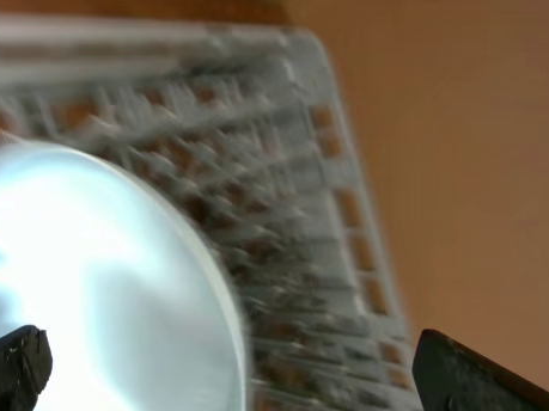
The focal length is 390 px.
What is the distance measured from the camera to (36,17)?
0.29 meters

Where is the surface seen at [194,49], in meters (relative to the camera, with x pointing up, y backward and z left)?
(0.124, -0.302, 0.064)

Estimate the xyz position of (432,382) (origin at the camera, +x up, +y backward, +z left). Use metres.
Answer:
(-0.040, -0.091, -0.035)

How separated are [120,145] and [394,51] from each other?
1.067 ft

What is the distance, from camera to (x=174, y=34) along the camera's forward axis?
276mm

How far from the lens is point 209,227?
0.37m

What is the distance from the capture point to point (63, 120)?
0.918 feet

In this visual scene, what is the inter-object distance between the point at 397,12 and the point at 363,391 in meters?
0.44

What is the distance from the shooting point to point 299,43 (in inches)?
15.47

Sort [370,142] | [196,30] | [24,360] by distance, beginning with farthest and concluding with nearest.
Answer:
[370,142]
[196,30]
[24,360]

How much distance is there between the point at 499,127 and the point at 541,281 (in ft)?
0.51

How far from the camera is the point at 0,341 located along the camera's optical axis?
0.07 meters

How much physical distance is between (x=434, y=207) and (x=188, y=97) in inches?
11.57

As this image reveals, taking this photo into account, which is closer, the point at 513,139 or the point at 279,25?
the point at 513,139

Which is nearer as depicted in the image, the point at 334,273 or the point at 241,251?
the point at 241,251

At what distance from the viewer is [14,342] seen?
0.247ft

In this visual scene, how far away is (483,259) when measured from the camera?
434mm

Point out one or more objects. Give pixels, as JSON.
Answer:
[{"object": "light blue plate", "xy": [89, 277]}]
